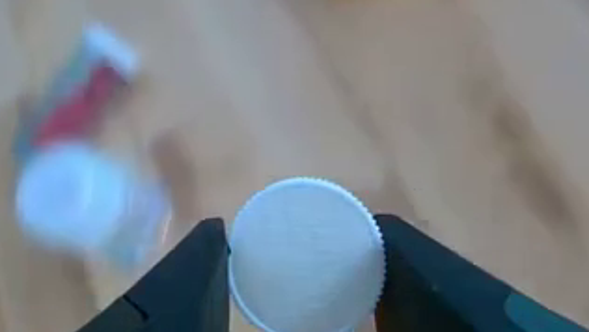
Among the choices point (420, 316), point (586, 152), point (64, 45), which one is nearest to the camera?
point (420, 316)

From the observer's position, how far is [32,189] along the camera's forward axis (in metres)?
0.186

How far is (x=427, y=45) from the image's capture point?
0.238m

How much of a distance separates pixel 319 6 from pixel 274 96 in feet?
0.142

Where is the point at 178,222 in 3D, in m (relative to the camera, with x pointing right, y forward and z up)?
(-0.047, 0.242, -0.023)

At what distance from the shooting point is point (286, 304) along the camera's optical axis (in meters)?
0.099

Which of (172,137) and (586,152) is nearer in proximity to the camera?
(586,152)

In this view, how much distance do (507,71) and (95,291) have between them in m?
0.181

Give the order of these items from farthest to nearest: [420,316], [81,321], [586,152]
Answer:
[81,321] → [586,152] → [420,316]

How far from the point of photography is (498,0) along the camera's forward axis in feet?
0.774

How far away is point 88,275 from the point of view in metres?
0.245

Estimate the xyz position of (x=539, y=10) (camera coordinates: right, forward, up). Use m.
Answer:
(0.091, 0.231, 0.059)

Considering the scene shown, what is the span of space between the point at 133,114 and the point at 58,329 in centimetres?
9.4

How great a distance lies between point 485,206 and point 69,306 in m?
0.165

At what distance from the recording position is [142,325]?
67 mm

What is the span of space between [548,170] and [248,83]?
0.387ft

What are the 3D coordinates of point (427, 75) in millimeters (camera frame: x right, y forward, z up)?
(50, 234, 35)

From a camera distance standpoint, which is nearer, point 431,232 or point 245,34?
point 431,232

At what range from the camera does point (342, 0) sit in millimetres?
252

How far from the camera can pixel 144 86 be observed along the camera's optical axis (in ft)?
0.865

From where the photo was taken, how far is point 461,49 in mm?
234

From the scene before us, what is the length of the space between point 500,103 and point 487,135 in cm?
1.3

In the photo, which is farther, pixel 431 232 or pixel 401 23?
pixel 401 23
